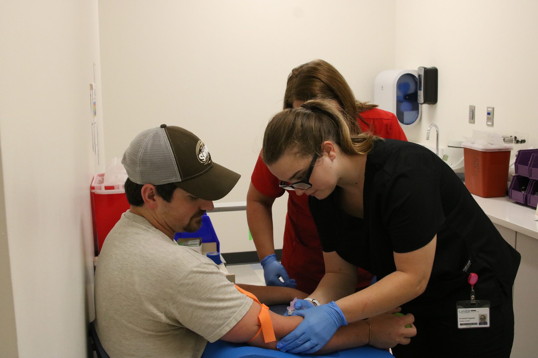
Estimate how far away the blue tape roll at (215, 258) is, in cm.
192.3
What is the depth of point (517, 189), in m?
2.80
